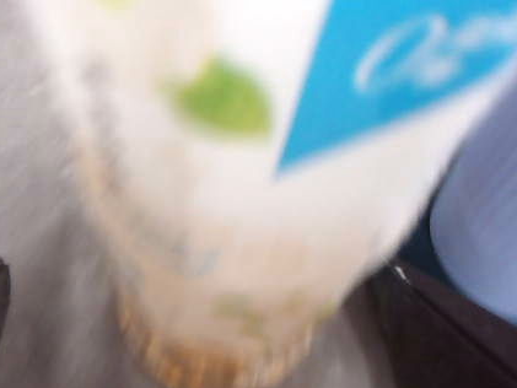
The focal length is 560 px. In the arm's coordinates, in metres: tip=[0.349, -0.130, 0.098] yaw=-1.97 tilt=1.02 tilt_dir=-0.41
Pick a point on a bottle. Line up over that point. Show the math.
Bottle: pixel (221, 151)
Going straight down, the gripper lands at: (197, 272)
Offset right in the image ≈ 0.001 m
Offset up in the image ≈ -0.010 m, ignoring height (the point only appears above the landing spot because of the viewpoint)
Image right, in the arm's axes = (cos(yaw), sin(yaw)) = (cos(-1.97), sin(-1.97)) = (-0.389, -0.921)
Image up, in the arm's axes = (-sin(yaw), cos(yaw)) = (0.921, -0.389)
Move = offset right × image right + offset up × image up = 0.001 × (-0.389, -0.921) + (-0.010) × (0.921, -0.389) = (-0.010, 0.003) m
Goal = tip + move = (0.349, -0.130) + (-0.010, 0.003) = (0.339, -0.127) m
Length of the move = √((-0.010)² + 0.003²) = 0.010 m
Lined up before moving (within 0.02 m)? 0.010 < 0.02, so yes
